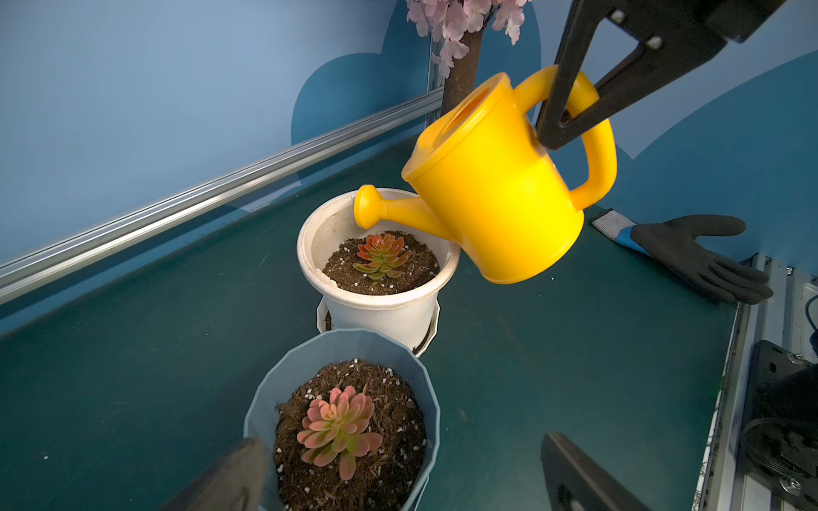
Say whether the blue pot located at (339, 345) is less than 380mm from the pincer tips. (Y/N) Y
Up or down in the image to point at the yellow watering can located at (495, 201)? up
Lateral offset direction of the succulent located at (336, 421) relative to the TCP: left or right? left
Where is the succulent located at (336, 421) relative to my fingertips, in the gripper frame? left 52mm / down 107mm / forward 88mm
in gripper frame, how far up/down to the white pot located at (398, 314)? down 65mm
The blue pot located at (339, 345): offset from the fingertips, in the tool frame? left 57mm / down 80mm / forward 138mm
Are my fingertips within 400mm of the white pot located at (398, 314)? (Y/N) Y
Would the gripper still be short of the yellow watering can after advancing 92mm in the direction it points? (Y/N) Y
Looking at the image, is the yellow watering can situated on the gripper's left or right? right
